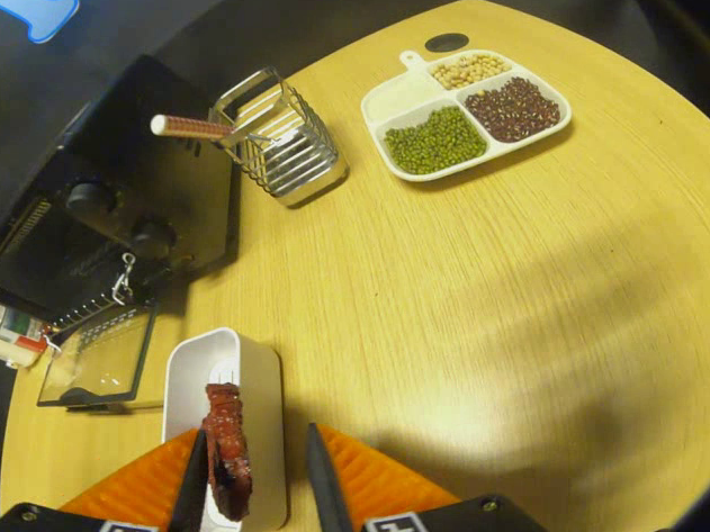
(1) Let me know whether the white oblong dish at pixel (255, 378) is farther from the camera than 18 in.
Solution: No
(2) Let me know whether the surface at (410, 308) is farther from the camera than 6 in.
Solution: Yes
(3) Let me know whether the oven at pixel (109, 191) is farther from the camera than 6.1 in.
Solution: Yes
